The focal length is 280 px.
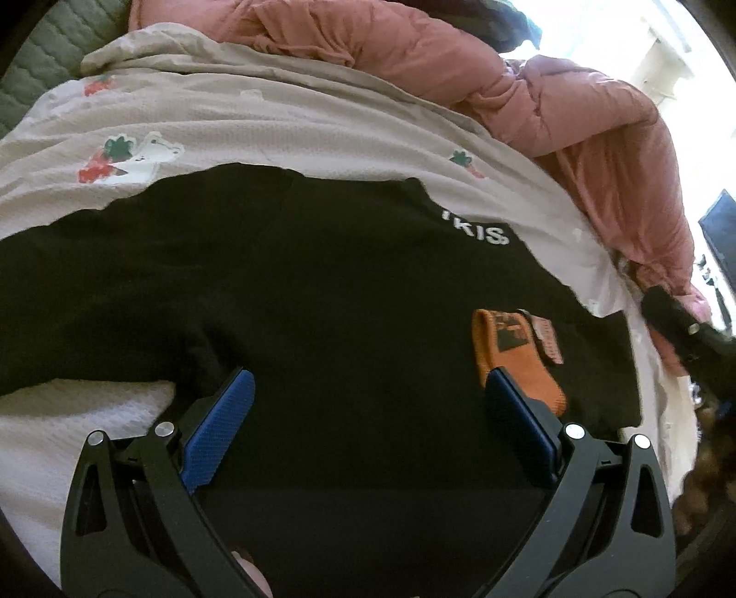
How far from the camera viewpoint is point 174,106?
0.201 meters

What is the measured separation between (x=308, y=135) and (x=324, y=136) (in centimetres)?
1.8

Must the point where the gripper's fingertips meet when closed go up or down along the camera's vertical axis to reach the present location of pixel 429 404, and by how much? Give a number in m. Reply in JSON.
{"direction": "down", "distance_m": 0.024}

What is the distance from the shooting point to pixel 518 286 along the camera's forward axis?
0.244 meters

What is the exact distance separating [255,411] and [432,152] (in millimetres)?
361

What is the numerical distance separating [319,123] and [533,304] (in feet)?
0.959

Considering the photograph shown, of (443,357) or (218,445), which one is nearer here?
(218,445)

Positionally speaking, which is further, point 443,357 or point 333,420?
point 443,357

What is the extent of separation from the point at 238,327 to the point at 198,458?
0.072 metres

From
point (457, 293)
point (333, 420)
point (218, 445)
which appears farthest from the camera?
point (457, 293)

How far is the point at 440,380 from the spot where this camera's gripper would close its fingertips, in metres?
0.048

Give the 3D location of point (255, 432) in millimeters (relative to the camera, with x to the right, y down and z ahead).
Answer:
(-47, 58, 102)

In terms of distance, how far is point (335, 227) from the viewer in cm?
18.6

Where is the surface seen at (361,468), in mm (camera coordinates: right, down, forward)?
(-3, 77, 107)

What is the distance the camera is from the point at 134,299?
3.71 inches

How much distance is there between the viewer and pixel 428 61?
34.0 cm

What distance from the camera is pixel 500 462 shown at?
0.128 metres

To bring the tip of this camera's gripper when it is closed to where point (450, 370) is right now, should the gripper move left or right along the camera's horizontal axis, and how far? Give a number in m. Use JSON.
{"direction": "right", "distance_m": 0.048}

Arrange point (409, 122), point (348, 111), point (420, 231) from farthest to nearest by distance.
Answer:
point (409, 122), point (348, 111), point (420, 231)

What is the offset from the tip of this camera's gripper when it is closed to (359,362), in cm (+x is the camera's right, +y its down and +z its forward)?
(-0.4, 0.0, 0.9)

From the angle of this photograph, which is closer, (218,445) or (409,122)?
(218,445)

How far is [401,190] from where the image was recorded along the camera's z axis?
242 millimetres

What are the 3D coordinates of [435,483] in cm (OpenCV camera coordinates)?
(3.3, 9.2, 11.2)

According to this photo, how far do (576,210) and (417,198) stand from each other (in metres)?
0.486

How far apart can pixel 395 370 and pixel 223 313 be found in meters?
0.090

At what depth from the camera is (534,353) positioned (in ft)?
0.581

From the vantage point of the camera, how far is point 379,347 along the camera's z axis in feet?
0.487
